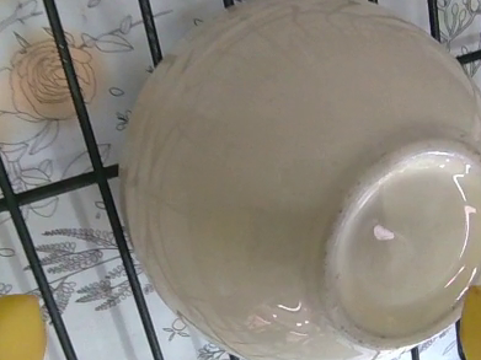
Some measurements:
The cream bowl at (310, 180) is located 29 millimeters from the end effector's fingertips.
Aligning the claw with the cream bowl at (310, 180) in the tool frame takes 13 millimeters to the right and 21 millimeters up.
